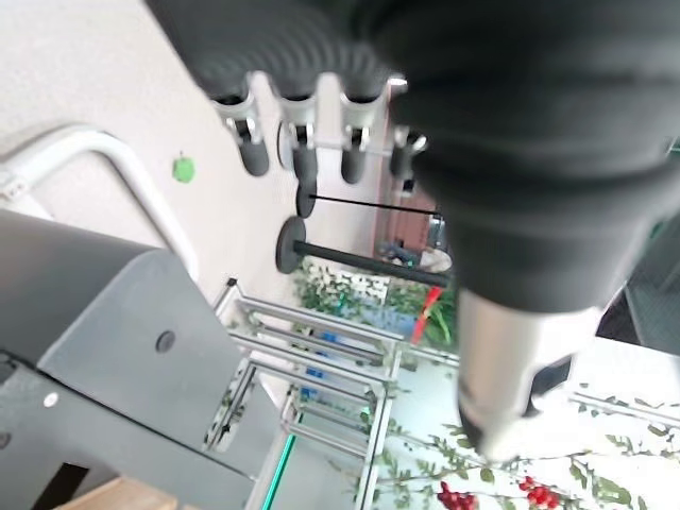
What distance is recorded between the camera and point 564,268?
0.227 ft

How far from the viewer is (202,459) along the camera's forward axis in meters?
0.43

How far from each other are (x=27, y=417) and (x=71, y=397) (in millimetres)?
29

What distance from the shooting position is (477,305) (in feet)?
0.29

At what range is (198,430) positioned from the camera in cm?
40.7

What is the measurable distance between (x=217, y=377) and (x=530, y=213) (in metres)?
0.44

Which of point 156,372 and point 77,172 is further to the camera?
point 77,172

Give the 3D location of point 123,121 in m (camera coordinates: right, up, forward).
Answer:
(-0.463, 0.314, 0.692)

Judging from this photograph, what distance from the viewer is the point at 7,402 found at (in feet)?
0.64

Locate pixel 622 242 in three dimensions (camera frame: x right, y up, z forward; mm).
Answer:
(54, 6, 65)

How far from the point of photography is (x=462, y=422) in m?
0.13

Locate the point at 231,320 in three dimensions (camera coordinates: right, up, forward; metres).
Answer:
(-0.424, -0.174, 1.215)

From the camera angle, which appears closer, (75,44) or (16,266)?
(16,266)

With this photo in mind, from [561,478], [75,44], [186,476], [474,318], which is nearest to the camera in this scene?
[474,318]

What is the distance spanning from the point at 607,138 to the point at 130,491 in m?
0.38

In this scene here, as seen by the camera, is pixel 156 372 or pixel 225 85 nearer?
pixel 225 85

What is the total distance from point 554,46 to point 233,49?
67 mm

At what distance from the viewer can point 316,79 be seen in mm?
94

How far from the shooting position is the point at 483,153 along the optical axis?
6.2cm

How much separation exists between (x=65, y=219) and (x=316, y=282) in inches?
53.76

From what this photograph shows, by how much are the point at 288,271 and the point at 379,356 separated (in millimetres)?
739

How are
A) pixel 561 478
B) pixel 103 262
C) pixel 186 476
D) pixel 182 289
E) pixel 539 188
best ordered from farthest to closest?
pixel 561 478 > pixel 186 476 > pixel 182 289 > pixel 103 262 > pixel 539 188

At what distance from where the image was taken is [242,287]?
131.1cm
